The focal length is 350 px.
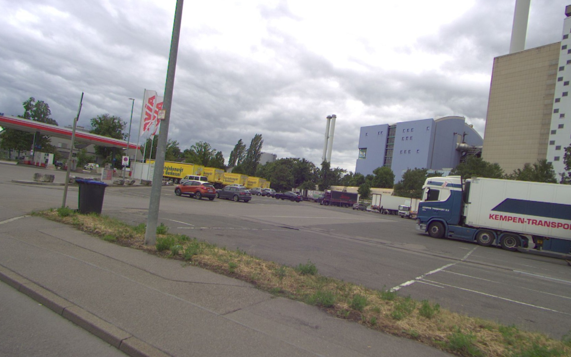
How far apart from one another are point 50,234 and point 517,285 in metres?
11.4

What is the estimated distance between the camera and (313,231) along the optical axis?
17.7 meters

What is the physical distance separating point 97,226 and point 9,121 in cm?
4438

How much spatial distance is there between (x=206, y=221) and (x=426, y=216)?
14785 mm

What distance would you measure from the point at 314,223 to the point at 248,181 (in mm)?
57120

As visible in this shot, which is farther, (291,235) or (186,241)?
(291,235)

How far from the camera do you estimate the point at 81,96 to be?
423 inches

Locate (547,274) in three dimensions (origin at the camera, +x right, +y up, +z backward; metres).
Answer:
(10.43, -3.66, -13.21)

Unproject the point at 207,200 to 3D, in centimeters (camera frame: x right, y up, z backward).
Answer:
(-685, -191, -3117)

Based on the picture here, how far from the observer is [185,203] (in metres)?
25.6

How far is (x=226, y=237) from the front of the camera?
33.6ft

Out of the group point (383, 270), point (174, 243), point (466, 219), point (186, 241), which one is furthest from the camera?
point (466, 219)

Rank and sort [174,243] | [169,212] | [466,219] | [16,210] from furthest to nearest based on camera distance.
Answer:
[466,219] → [169,212] → [16,210] → [174,243]

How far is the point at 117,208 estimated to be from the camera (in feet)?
47.1

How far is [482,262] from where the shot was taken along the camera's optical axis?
14.2 m

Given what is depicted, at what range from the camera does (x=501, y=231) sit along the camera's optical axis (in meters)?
21.2

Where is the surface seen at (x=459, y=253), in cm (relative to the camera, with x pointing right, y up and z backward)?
(823, -343, -1596)

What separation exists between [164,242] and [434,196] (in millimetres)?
19431

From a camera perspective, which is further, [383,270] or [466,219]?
[466,219]

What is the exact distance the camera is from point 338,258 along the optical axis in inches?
364

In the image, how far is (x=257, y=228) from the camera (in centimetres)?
1503

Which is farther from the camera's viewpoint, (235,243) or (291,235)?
(291,235)

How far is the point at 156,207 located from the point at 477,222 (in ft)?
64.3
